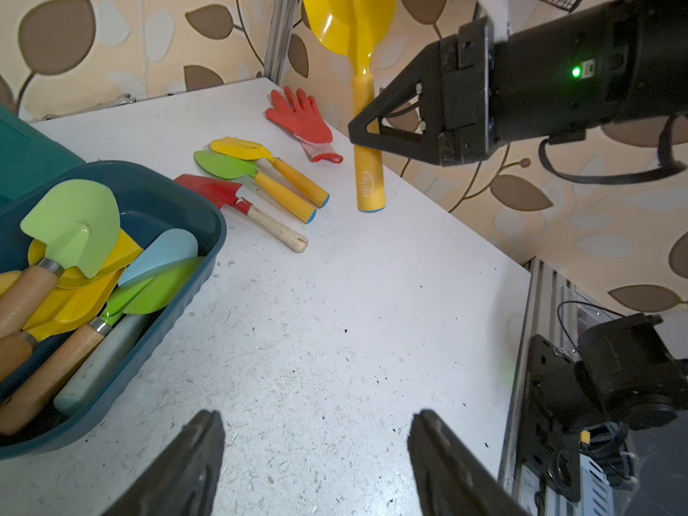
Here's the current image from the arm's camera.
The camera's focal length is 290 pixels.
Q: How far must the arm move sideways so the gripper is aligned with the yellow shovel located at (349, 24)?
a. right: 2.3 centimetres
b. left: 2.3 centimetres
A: a
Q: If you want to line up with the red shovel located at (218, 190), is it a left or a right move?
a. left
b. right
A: a
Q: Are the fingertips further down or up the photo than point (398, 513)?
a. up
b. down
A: a
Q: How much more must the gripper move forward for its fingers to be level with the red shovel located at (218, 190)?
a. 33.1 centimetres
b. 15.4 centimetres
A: a
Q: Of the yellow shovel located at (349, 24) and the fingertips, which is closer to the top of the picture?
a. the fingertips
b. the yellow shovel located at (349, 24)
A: b
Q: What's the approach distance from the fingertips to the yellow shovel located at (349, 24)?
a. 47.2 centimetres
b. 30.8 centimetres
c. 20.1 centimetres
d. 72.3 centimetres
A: c
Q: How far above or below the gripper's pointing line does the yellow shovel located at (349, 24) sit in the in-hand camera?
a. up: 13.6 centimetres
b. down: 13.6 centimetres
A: a
